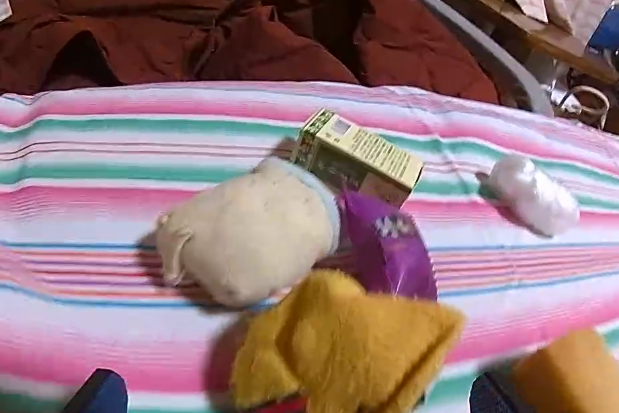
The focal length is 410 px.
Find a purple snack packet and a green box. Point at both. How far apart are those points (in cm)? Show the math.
Purple snack packet: at (388, 252), depth ~ 17.3 cm
Green box: at (361, 158), depth ~ 21.9 cm
Offset in the image plane ~ 5.1 cm
Depth offset = 21.9 - 17.3 = 4.6 cm
Total distance = sqrt(offset in the image plane**2 + depth offset**2) = sqrt(5.1**2 + 4.6**2) = 6.9 cm
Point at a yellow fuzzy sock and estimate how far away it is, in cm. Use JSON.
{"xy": [341, 360], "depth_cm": 12.3}
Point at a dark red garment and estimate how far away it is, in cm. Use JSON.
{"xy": [193, 44], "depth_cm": 60.2}
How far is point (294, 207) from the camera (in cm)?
17.0
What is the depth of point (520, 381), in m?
0.18
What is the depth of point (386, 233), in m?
0.18
